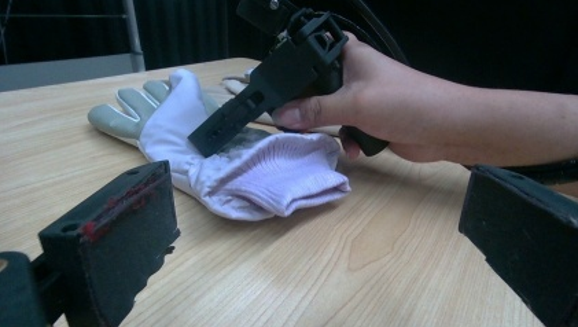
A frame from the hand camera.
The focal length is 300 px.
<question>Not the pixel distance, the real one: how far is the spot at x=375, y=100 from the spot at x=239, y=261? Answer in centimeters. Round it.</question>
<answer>13</answer>
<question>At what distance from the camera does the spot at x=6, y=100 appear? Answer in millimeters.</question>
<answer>352</answer>
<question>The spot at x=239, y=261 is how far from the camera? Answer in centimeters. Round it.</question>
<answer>17</answer>
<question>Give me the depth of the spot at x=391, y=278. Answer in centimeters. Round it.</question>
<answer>16</answer>
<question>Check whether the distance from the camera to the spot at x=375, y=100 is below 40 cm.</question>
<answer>yes</answer>
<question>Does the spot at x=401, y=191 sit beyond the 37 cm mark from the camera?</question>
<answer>no</answer>
